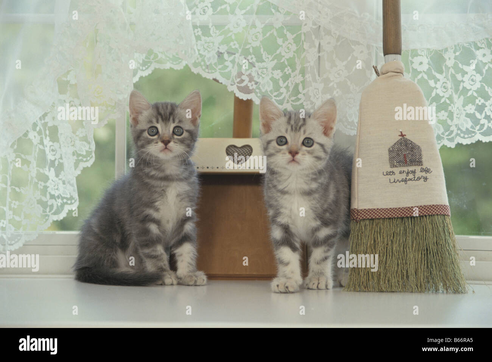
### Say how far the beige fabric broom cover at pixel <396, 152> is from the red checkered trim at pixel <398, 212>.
It's about 0.069 m.

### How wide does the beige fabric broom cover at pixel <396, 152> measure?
Probably around 0.096 m.

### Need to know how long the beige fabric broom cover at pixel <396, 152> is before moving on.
It's about 0.178 m long.

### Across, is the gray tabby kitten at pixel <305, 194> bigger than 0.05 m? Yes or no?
yes

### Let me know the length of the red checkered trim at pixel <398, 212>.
close to 0.114 m

